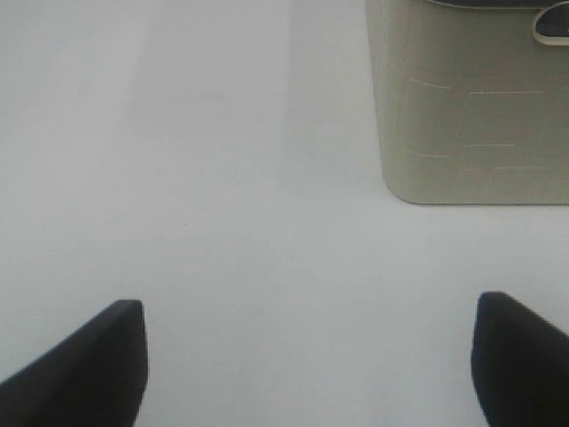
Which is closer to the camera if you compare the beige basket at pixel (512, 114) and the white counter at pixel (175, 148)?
The beige basket is closer.
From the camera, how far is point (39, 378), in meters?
About 0.087 m from the camera.
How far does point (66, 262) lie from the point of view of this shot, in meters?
Maybe 0.431 m.
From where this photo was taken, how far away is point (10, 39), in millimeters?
615 mm, roughly.
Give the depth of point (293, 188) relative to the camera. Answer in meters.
It's about 0.467 m away.
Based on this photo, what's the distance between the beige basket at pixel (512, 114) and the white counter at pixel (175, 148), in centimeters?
Estimated: 29.0 cm.
